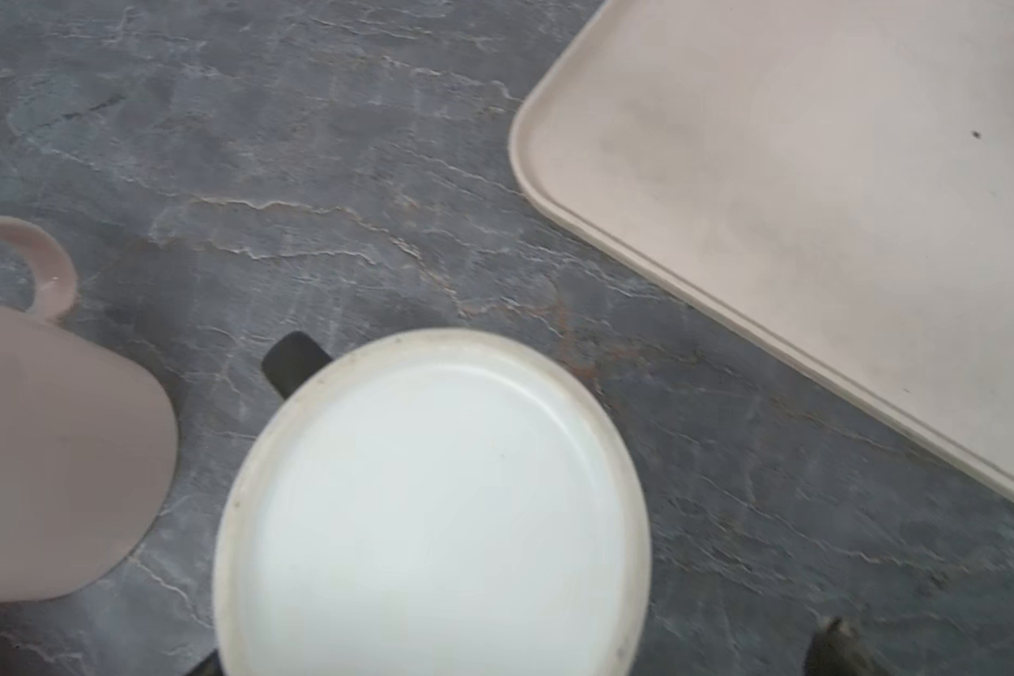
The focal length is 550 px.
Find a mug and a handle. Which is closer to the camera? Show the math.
Mug: at (432, 553), depth ≈ 8.2 cm
Handle: at (54, 277), depth ≈ 20.0 cm
Depths: 8.2 < 20.0
Answer: mug
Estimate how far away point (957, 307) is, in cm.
19.8
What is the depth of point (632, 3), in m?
0.249
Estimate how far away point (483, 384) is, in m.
0.088
